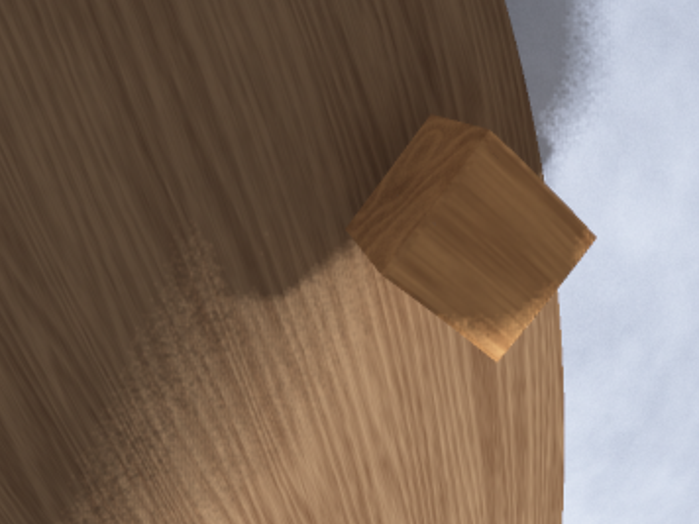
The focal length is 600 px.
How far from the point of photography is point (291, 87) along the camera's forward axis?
0.15 m

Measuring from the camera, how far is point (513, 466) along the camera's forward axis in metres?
0.21

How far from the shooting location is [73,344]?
6.24 inches

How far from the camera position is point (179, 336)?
0.17 meters

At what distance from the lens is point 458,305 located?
0.14 meters

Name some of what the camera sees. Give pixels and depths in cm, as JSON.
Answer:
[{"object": "cube", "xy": [470, 232], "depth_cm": 13.0}]

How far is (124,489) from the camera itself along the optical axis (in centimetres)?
17.8

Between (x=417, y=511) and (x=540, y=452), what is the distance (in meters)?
0.05

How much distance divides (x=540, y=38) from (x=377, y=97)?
53mm

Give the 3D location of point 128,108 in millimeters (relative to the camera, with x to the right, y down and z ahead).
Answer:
(-55, -41, 143)

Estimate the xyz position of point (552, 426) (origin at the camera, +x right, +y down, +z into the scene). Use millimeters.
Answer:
(76, 57, 205)

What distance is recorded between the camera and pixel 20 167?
0.14 m

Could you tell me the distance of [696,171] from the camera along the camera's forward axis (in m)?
0.18
